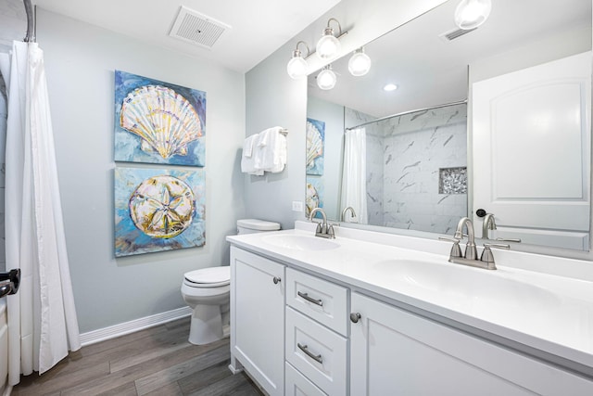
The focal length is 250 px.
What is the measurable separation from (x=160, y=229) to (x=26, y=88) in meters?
1.19

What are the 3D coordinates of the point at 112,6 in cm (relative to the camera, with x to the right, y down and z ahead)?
(-123, -127, 167)

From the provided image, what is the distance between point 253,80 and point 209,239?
5.29 ft

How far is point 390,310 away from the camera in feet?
2.44

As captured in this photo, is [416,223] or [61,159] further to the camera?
[61,159]

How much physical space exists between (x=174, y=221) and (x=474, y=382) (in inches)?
85.3

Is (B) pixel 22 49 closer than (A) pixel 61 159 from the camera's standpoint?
Yes

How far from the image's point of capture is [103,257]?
190 cm

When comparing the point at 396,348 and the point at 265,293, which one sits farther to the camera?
the point at 265,293

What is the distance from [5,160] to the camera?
1.49m

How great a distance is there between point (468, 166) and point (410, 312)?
29.1 inches

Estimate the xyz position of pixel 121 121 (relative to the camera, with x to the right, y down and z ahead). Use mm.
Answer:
(-1337, -589, 1919)

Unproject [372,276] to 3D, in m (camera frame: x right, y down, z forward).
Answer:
(0.25, 0.27, 0.85)

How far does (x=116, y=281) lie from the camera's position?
1953 mm

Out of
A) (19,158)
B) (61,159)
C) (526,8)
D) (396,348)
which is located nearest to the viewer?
(396,348)

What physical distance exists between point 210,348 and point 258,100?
211 centimetres

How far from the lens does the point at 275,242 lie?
162cm

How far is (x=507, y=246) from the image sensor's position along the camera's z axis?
969 millimetres

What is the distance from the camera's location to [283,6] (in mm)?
1666

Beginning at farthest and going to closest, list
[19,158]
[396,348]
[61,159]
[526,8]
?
[61,159]
[19,158]
[526,8]
[396,348]

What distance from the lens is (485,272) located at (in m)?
0.90

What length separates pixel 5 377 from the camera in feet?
4.38

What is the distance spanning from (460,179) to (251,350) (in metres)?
1.38
